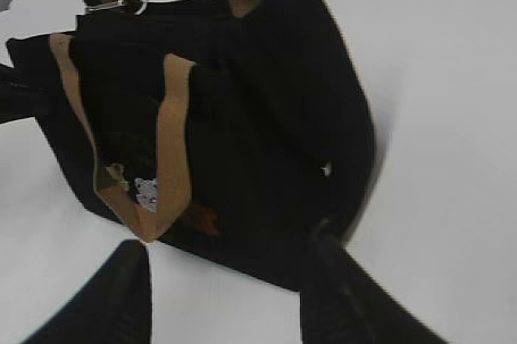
the bag at (265, 119) offset from the jaw tips along pointing direction (centimetres) = 26
the bag at (265, 119) horizontal side vs hand = right
